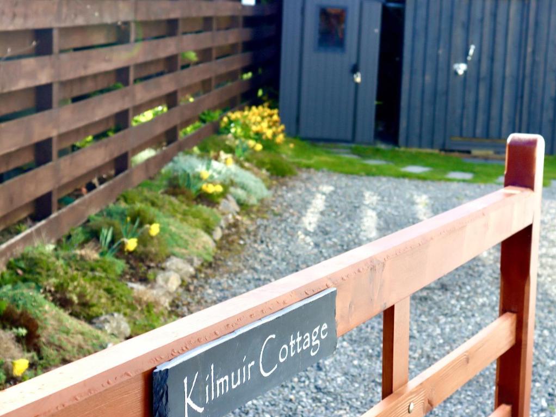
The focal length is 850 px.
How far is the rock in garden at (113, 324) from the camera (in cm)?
452.0
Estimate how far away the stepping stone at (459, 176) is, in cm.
1030.5
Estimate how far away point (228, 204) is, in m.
7.379
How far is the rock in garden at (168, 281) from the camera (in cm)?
541.8
